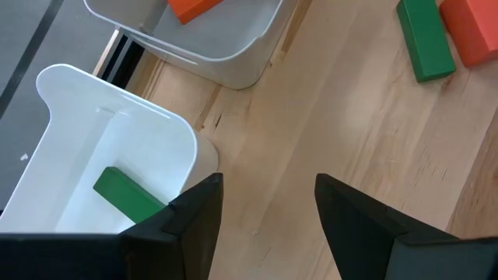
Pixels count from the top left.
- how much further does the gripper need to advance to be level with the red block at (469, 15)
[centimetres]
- approx. 11.7 centimetres
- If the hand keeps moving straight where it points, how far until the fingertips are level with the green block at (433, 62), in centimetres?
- approx. 11.5 centimetres
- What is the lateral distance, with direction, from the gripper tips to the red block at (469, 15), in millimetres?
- right by 158 millimetres
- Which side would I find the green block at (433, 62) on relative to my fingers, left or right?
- right
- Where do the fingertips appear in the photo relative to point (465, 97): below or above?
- below
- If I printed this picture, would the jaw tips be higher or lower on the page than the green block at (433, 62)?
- lower
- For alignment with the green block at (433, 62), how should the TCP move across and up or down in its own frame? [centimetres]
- right by 13.7 centimetres, up by 4.7 centimetres
